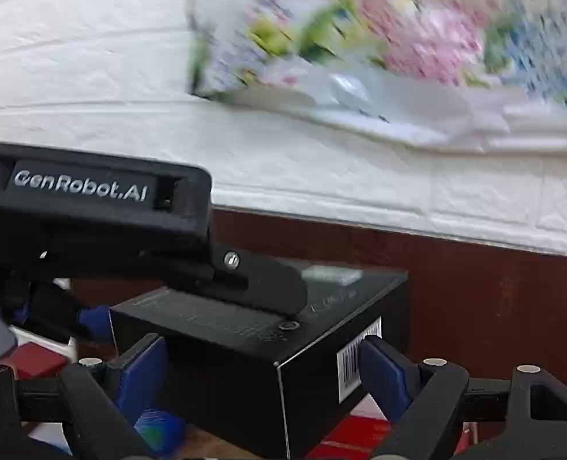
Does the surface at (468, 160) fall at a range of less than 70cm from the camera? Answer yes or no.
yes
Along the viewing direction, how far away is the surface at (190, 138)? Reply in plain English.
39.2cm from the camera.
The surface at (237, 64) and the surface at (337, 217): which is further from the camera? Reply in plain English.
The surface at (337, 217), by depth.
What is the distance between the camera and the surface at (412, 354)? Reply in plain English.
The camera is 34.9cm from the surface at (412, 354).
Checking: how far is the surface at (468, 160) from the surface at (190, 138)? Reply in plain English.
Roughly 25.0cm in a straight line.
